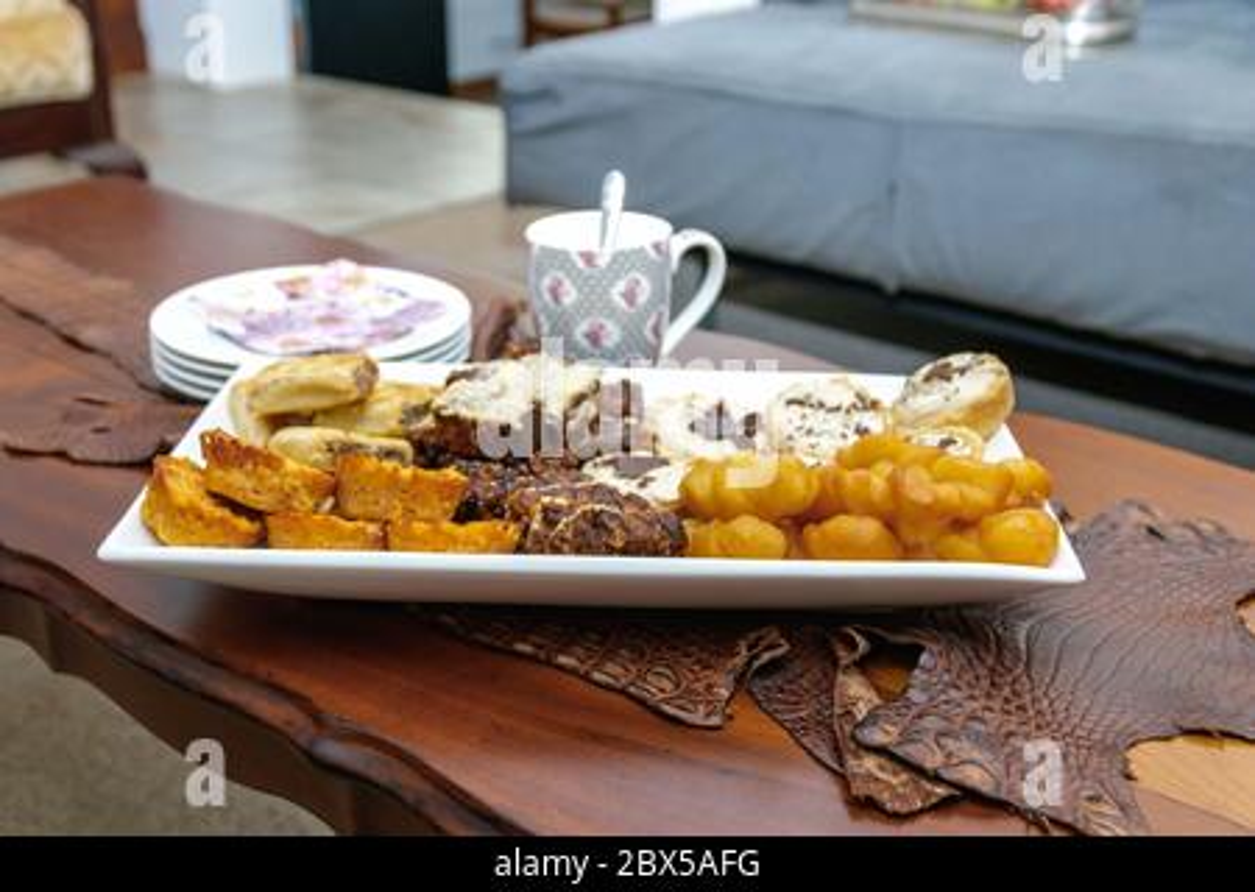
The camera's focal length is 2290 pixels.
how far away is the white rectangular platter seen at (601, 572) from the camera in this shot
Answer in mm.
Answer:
Approximately 997 mm.
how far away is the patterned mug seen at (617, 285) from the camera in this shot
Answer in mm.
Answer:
Approximately 1264 mm.
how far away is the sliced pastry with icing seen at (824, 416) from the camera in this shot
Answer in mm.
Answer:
Approximately 1150 mm.
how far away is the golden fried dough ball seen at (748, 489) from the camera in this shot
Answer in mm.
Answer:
Approximately 1029 mm.
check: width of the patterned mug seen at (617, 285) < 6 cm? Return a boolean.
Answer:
False
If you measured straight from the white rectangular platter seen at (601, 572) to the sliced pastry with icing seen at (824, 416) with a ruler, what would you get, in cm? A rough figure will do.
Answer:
Just about 20 cm.
